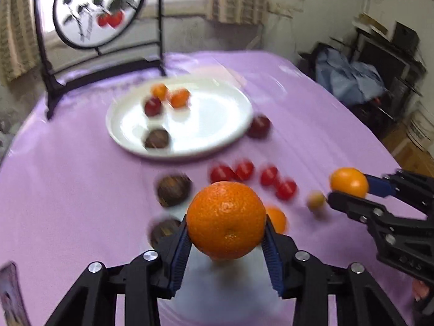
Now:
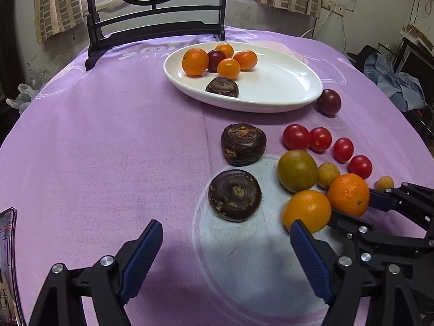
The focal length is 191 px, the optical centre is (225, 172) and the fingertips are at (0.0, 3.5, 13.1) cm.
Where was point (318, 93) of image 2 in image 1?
[247, 125]
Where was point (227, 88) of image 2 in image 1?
[158, 140]
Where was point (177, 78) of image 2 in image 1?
[118, 134]
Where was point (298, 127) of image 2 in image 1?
[218, 168]
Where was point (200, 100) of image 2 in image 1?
[137, 155]
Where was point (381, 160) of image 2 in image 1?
[317, 172]
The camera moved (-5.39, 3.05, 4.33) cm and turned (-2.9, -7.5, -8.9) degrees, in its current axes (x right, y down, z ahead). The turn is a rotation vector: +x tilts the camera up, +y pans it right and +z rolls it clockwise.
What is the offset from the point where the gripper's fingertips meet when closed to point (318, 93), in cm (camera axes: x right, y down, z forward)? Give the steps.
In image 1: (247, 125)
Lens distortion: too large to triangulate
Depth by eye ≈ 22.4 cm
Right of the camera ≈ 12.8 cm
Down from the camera ≈ -10.9 cm
Offset = (right, down, depth) - fingertips = (12.8, -10.9, 22.4) - (0.0, 3.5, 13.1) = (12.8, -14.4, 9.3) cm
Would the fingertips close on that exact spot? no
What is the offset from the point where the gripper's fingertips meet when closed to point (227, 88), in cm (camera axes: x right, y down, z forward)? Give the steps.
In image 1: (158, 140)
Lens distortion: too large to triangulate
Depth by eye ≈ 21.9 cm
Right of the camera ≈ 0.3 cm
Down from the camera ≈ -10.5 cm
Offset = (right, down, depth) - fingertips = (0.3, -10.5, 21.9) - (0.0, 3.5, 13.1) = (0.3, -14.0, 8.8) cm
Would the fingertips close on that exact spot? no
